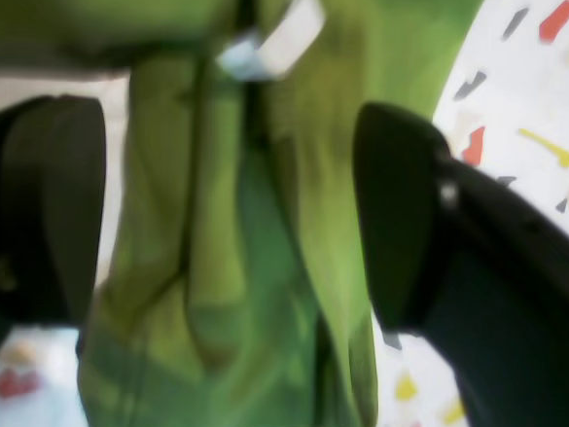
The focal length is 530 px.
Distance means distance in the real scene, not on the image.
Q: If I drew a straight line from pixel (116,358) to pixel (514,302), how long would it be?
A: ~11.6 centimetres.
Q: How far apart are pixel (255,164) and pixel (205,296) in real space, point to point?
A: ~4.0 centimetres.
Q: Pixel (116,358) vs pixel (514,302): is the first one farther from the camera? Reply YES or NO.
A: YES.
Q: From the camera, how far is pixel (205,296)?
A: ~15.2 centimetres.
